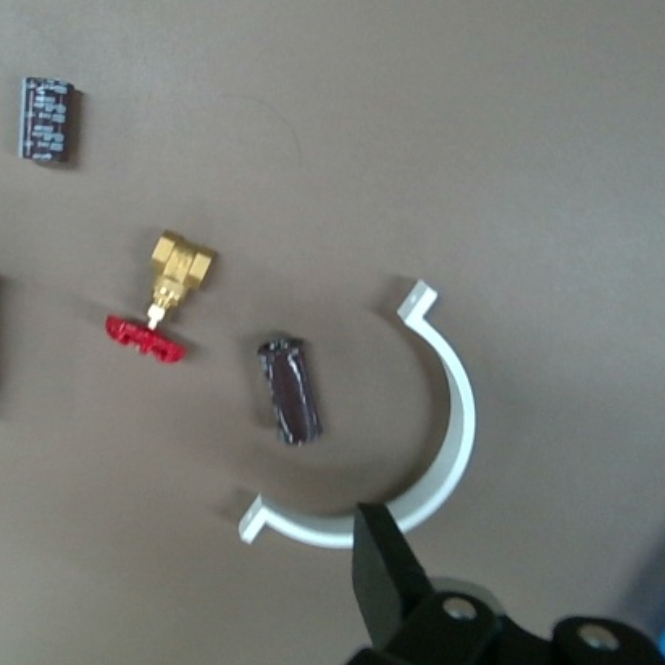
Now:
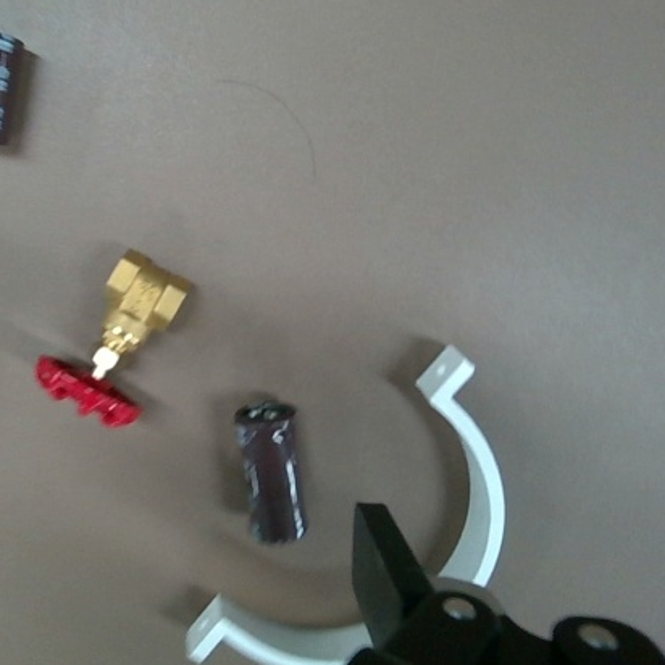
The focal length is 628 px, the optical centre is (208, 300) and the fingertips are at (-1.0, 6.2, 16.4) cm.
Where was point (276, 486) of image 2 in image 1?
[293, 398]
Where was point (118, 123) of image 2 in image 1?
[148, 136]
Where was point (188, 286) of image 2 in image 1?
[212, 254]
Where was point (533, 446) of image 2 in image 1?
[496, 353]
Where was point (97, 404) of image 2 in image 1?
[152, 351]
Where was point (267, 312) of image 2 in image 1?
[275, 267]
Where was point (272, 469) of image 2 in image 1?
[289, 385]
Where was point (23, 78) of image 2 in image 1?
[75, 110]
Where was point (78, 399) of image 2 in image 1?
[137, 348]
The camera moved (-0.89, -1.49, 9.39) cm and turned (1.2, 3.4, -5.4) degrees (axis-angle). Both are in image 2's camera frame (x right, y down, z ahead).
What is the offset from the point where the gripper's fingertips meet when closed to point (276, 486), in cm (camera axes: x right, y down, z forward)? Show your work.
Same point in image 1: (293, 398)
Lens distortion: small
Corrected for the turn = (293, 398) rotated by (-1.2, -3.4, 5.4) degrees = (245, 417)
Disparity in y = 417 - 486 = -69 px
Pixels from centre = 417 - 300 = 117 px
Depth = (focal length * move down - pixels from centre * move ahead) / disparity = (628 * (-1.49) - 117 * 9.39) / (-69) = (-935.72 - 1098.63) / (-69) = -2034.35 / (-69) = 29.5 cm
Right of the camera = (x - centre x) * depth / focal length = (276 - 208) * 29.5 / 628 = 3.2 cm
Down from the camera = (y - centre y) * depth / focal length = (486 - 300) * 29.5 / 628 = 8.7 cm
From the fingertips = (right, down, depth) - fingertips = (3.2, 8.7, 29.5) - (-1.0, 6.2, 16.4) = (4.2, 2.5, 13.1) cm
Between the fingers? no
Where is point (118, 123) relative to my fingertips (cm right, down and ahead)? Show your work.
Same point in image 1: (148, 136)
Lens distortion: small
Corrected for the turn = (148, 136) rotated by (-1.2, -3.4, 5.4) degrees = (126, 142)
Disparity in y = 142 - 123 = 19 px
Pixels from centre = 142 - 300 = -158 px
Depth = (focal length * move down - pixels from centre * move ahead) / disparity = (628 * (-1.49) - (-158) * 9.39) / 19 = (-935.72 - (-1483.62)) / 19 = 547.9 / 19 = 28.8 cm
Right of the camera = (x - centre x) * depth / focal length = (118 - 208) * 28.8 / 628 = -4.1 cm
Down from the camera = (y - centre y) * depth / focal length = (123 - 300) * 28.8 / 628 = -8.1 cm
From the fingertips = (right, down, depth) - fingertips = (-4.1, -8.1, 28.8) - (-1.0, 6.2, 16.4) = (-3.1, -14.3, 12.4) cm
Between the fingers? no
